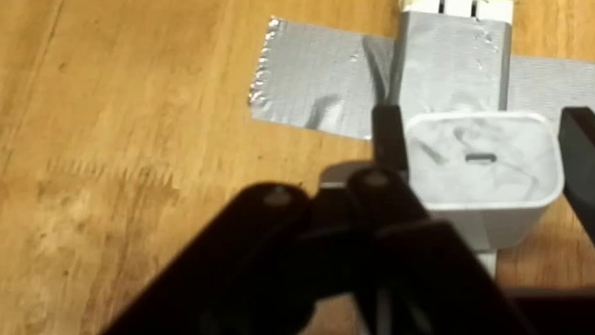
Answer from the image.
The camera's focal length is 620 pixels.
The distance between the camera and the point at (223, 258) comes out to 10 cm.
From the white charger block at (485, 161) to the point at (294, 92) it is 12 cm.
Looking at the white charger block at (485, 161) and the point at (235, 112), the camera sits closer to the white charger block at (485, 161).
